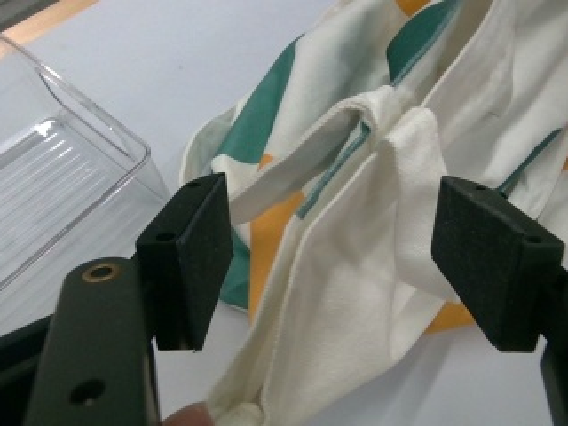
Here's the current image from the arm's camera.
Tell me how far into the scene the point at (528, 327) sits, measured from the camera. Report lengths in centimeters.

It's roughly 7.5 centimeters from the lens.

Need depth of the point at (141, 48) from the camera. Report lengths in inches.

I'd say 14.1 inches.

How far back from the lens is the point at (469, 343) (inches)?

Close to 9.1 inches.

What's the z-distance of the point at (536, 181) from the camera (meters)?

About 0.255 meters.

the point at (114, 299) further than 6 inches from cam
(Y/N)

N

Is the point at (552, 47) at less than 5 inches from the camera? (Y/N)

N

